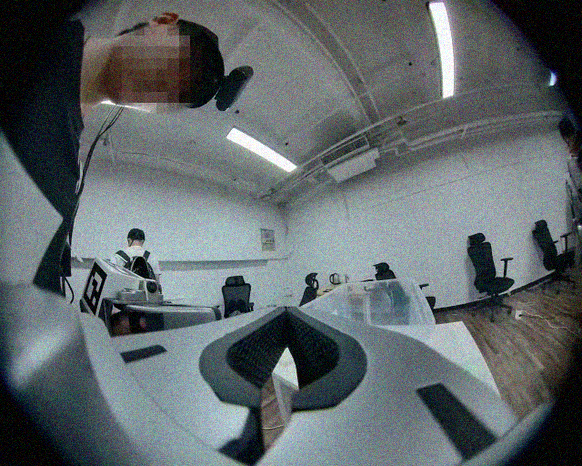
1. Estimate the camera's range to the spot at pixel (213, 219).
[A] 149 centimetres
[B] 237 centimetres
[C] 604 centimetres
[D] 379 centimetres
B
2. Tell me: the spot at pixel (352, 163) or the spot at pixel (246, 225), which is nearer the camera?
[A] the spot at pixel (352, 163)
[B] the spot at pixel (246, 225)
A
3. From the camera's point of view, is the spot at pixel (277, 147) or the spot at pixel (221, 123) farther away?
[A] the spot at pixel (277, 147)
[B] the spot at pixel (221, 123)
A
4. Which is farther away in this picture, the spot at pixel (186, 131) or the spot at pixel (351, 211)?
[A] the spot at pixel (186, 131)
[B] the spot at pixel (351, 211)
B
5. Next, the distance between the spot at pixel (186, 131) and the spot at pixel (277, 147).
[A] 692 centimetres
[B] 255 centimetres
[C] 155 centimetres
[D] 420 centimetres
C
